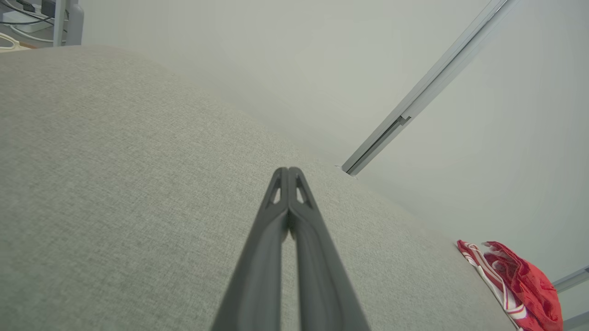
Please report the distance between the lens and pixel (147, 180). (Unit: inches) 8.3
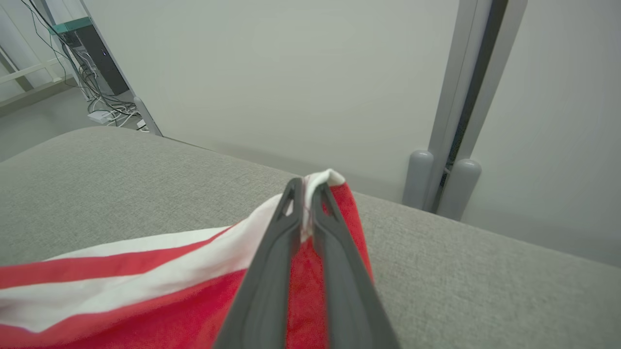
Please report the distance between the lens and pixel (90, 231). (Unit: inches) 7.9
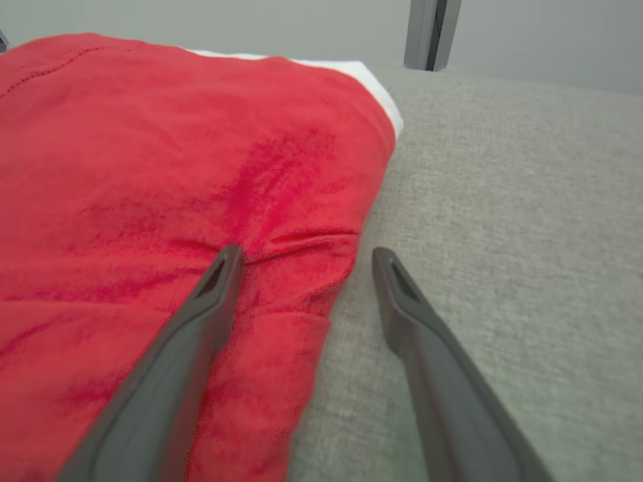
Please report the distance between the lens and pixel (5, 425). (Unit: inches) 2.7
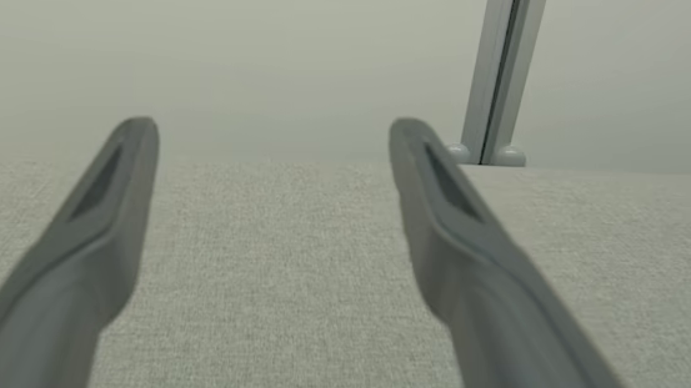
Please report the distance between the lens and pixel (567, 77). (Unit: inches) 30.2
